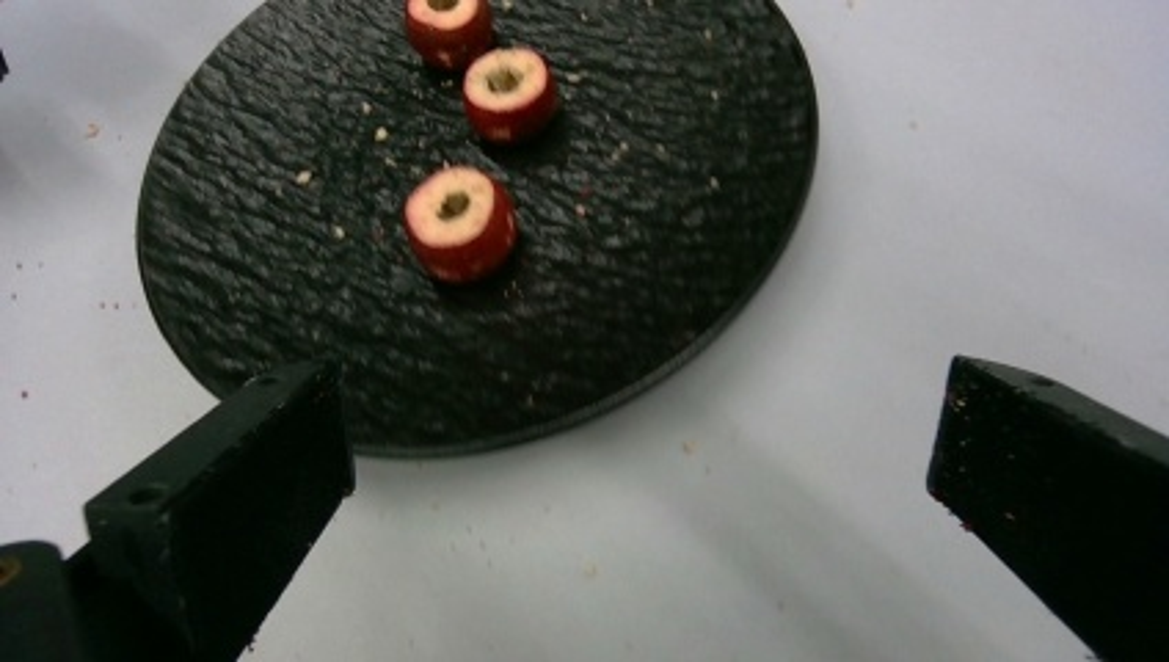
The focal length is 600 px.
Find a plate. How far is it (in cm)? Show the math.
Location: (663, 208)
Edges: (139, 228), (792, 228)
Apparent size = 792 − 139 = 653 px
Physical size ≈ 19.1 cm
Depth = focal length × physical size / apparent size = 600 × 19.1 / 653 = 17.5 cm
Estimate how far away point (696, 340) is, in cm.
14.2
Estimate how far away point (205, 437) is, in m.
0.07
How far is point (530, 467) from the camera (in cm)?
15.8
